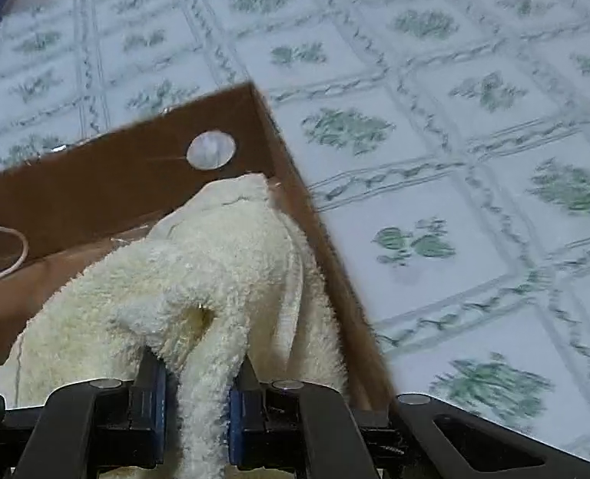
Operator: As seen in the photo, which lies farther from the camera: the spot at (17, 112) or the spot at (398, 143)?
Robot: The spot at (17, 112)
Operator: I want to know how far the spot at (251, 217) is from the camera. Roughly is fine. Say it as you would aloud.
Robot: Six inches
Operator: I want to know how far the spot at (321, 203) is from the camera. Roughly is fine. Say it as you would aloud.
Robot: Twelve inches
Operator: From the camera, how far is the spot at (29, 227)? Roughly is fine. Say it as you would aloud.
Robot: Eleven inches
Operator: Distance of the spot at (64, 244) from camera < 5.5 inches?
Robot: No
Operator: Checking: how far is the spot at (359, 168) from my camera right now? Roughly is fine. Say it as you would aloud.
Robot: Twelve inches
